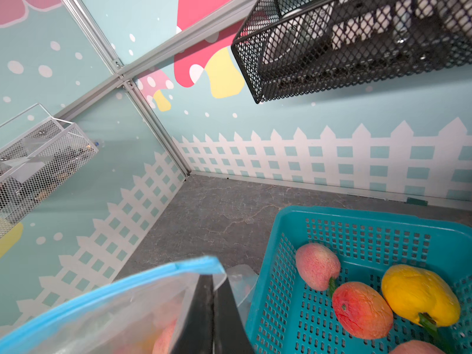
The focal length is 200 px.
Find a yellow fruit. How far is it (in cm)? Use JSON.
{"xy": [421, 294], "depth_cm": 26.4}
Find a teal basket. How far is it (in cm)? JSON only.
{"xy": [362, 214], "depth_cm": 32.8}
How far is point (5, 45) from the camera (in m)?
0.46
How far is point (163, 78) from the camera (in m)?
0.60
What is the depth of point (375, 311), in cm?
27.6
